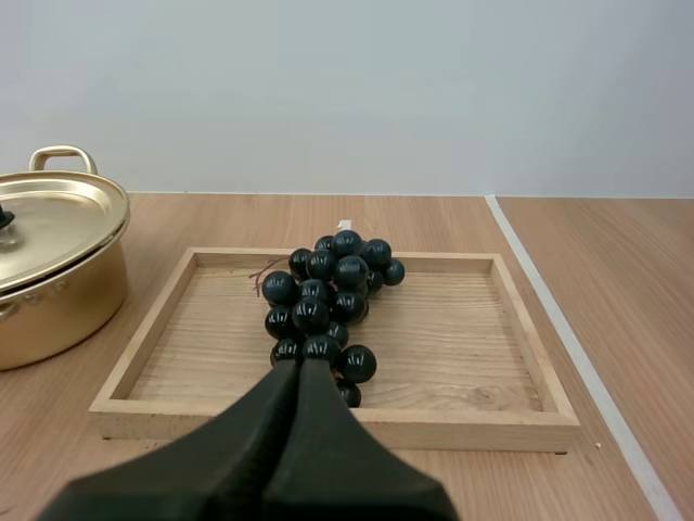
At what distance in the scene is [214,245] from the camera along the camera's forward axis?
1.312 feet

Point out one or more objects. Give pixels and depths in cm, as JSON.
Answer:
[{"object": "tray", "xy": [454, 338], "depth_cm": 29.1}]

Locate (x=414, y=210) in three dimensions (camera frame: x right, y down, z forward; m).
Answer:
(0.071, -0.059, 0.457)

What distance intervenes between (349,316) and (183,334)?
0.123 m

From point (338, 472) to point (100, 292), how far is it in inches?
11.47

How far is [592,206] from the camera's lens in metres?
0.465

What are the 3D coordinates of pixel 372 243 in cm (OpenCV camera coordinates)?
(1.6, -1.5, 30.3)

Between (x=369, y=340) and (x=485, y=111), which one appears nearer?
(x=369, y=340)

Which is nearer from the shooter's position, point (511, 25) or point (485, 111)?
point (511, 25)

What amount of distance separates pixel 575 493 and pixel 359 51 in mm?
385

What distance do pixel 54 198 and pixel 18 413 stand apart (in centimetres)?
16.5

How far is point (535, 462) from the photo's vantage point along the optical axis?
0.225 metres

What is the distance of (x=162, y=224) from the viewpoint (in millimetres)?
431

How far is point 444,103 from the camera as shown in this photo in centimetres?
42.5

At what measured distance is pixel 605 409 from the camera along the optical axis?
0.827 feet

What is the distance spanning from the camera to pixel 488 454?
22.9 cm

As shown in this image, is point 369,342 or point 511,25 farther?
point 511,25

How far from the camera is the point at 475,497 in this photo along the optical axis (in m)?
0.209
